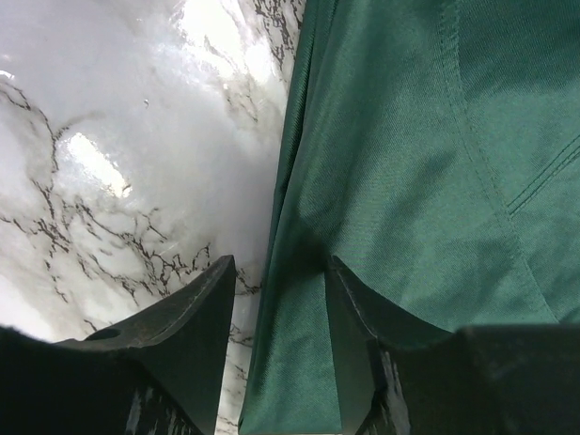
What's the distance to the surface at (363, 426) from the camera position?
I'd say 7.3 centimeters.
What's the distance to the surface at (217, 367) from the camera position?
I'd say 11.1 centimeters.
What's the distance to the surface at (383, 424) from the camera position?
I'd say 6.2 centimeters.
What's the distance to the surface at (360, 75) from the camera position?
I'd say 13.2 centimeters.
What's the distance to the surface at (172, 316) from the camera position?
I'd say 8.7 centimeters.
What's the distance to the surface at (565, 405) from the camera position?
I'd say 2.9 centimeters.
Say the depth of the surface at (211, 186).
It's roughly 14.3 centimeters from the lens.
